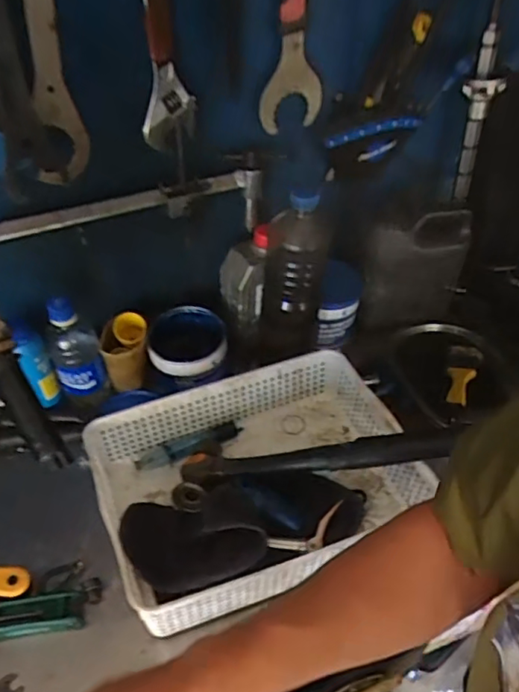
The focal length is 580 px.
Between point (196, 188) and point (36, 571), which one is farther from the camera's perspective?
point (196, 188)

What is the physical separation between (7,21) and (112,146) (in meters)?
0.146

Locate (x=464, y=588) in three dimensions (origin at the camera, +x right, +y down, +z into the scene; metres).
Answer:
(0.137, 0.163, 0.383)

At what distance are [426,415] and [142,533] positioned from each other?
36.8 centimetres

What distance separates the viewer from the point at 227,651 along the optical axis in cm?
35.0

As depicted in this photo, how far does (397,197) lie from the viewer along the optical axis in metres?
0.857

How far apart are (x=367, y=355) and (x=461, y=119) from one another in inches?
12.57

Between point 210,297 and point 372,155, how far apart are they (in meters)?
0.268

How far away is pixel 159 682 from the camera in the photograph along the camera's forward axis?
13.21 inches

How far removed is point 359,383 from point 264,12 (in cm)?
40.9

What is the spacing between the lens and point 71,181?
2.006 ft

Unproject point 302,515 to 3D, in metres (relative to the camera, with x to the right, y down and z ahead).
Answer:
(0.045, 0.182, 0.613)

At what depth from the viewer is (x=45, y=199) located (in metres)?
0.621

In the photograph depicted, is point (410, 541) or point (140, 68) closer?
point (410, 541)

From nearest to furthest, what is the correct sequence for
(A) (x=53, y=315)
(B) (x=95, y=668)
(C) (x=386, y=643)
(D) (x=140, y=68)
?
(C) (x=386, y=643) → (B) (x=95, y=668) → (D) (x=140, y=68) → (A) (x=53, y=315)

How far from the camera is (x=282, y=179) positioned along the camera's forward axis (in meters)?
0.718

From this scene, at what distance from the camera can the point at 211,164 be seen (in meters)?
0.675

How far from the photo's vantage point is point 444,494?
0.408 meters

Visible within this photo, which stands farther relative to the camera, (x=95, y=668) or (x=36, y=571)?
(x=36, y=571)

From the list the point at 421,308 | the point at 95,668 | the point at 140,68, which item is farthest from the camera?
the point at 421,308

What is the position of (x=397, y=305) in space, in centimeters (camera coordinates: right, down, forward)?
(19.5, -5.5, 84.4)

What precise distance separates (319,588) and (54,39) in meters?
0.530

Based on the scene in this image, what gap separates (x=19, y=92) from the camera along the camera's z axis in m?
0.537
